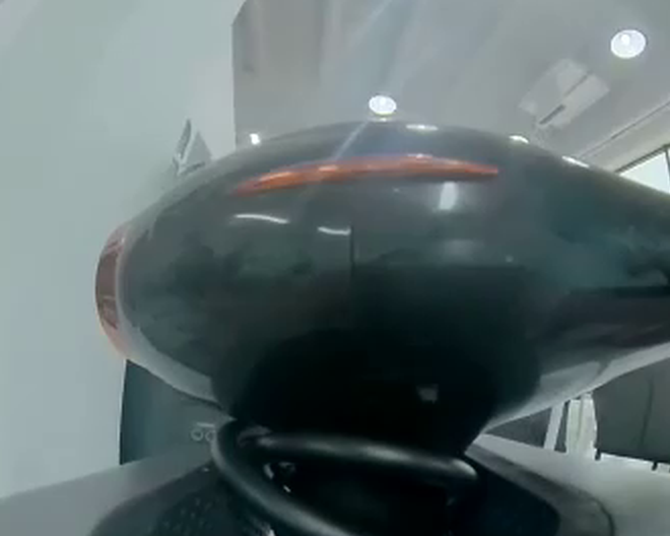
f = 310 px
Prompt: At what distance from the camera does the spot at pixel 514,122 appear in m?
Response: 5.22 metres

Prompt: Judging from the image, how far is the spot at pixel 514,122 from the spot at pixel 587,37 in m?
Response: 2.16 metres

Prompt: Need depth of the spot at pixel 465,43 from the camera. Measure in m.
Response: 4.41 metres

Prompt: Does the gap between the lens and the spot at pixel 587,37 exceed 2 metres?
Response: yes

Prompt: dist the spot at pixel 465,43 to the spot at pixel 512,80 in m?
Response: 1.07 metres

